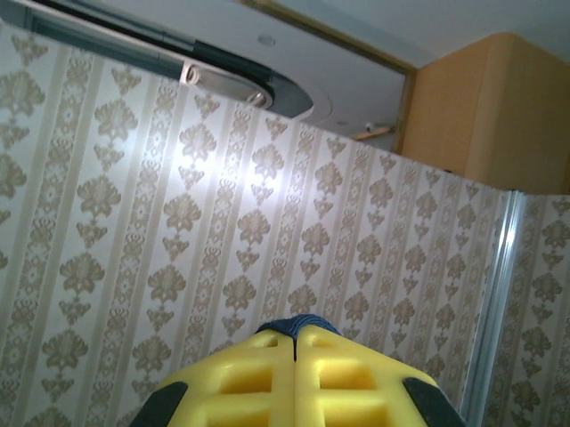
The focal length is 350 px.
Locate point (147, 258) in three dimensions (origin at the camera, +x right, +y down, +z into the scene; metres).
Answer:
(-0.255, 0.080, 0.626)

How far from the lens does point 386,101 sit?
3.158 meters

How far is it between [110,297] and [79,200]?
0.580ft

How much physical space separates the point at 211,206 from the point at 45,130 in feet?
0.965

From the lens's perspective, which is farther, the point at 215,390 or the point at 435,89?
the point at 435,89

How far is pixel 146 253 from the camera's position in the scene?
625 mm

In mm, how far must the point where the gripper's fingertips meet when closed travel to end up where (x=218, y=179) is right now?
594

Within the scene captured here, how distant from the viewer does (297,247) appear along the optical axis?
0.735 meters

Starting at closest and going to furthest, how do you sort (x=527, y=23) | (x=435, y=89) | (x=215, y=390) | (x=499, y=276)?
(x=215, y=390)
(x=499, y=276)
(x=527, y=23)
(x=435, y=89)

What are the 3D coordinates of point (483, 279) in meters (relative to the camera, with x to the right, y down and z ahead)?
(0.539, 0.182, 0.951)

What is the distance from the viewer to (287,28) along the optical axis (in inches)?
97.72

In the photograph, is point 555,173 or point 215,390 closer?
point 215,390

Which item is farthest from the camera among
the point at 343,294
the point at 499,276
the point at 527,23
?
the point at 527,23

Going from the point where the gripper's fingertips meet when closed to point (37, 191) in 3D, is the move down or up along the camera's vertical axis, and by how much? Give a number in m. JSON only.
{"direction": "up", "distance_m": 0.071}

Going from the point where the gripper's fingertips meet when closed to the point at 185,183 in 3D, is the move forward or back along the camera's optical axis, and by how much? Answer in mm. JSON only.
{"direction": "forward", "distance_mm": 548}

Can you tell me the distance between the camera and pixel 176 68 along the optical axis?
11.817ft

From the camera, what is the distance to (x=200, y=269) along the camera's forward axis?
0.663 metres

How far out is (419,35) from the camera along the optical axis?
7.290 ft

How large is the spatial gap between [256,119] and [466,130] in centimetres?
173.9

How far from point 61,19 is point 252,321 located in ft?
10.536

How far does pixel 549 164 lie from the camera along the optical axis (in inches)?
82.56

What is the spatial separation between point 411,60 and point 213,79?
2022 mm

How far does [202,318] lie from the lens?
2.202 feet

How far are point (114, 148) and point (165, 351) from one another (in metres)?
0.383

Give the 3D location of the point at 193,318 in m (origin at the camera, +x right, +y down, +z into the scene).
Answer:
(-0.181, 0.200, 0.664)

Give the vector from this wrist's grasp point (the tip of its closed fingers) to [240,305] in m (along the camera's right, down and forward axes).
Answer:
(-0.098, 0.150, 0.604)
